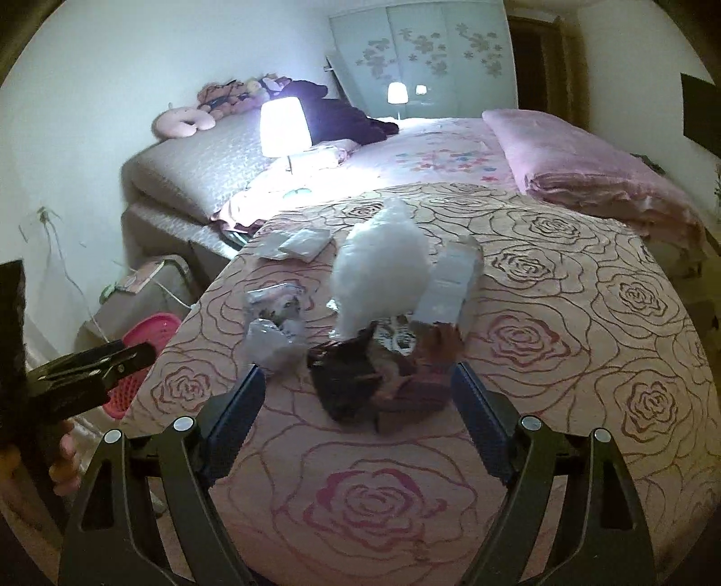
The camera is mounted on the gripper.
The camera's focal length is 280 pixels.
distance camera to the spot at (468, 248): 234 mm
depth at the white plastic bag at (378, 271): 195 mm
white box position in the image: (445, 289)
rose-patterned bedspread in frame: Yes
farther of the spot at (235, 199) and the spot at (466, 457): The spot at (235, 199)
dist the spot at (485, 304) to the dark brown wrapper at (347, 383): 139 mm
